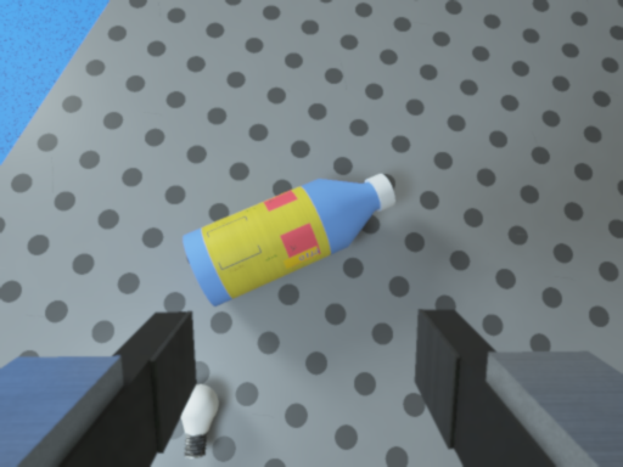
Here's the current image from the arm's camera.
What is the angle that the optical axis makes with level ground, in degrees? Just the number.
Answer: 76
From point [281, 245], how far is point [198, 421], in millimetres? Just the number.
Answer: 147
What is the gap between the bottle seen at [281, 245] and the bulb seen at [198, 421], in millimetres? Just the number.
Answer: 63
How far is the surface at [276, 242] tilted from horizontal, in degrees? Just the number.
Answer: 19
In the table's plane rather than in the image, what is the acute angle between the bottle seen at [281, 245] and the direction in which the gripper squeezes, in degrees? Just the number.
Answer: 24
